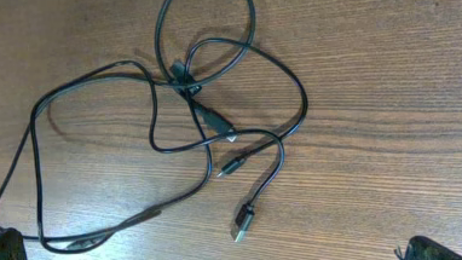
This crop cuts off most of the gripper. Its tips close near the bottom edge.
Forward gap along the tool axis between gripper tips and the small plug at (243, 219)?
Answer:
17.9 centimetres
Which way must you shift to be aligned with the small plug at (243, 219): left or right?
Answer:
right
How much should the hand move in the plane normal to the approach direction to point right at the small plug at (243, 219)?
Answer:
right 2.0 centimetres, down 14.1 centimetres
